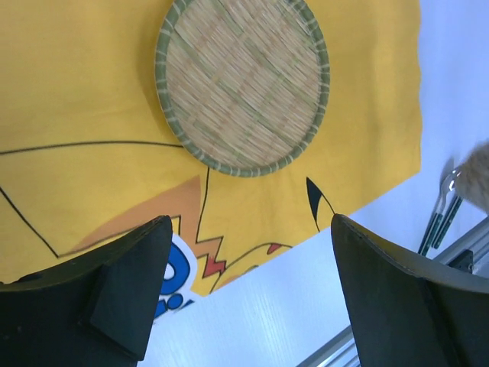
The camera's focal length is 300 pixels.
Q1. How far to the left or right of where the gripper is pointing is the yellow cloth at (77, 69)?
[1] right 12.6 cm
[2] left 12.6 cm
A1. [2]

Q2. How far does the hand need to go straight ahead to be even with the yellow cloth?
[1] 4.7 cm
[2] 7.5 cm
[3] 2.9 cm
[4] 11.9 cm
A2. [4]

